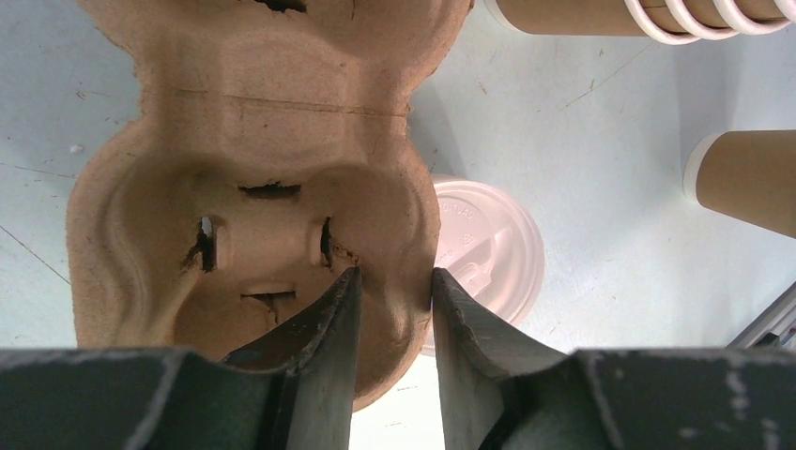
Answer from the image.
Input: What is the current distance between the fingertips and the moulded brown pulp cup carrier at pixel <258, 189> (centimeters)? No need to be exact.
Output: I'd put it at 6 centimeters.
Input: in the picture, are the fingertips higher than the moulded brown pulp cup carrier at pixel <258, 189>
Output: No.
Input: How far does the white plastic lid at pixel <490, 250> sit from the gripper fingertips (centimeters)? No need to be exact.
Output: Close to 8 centimeters.
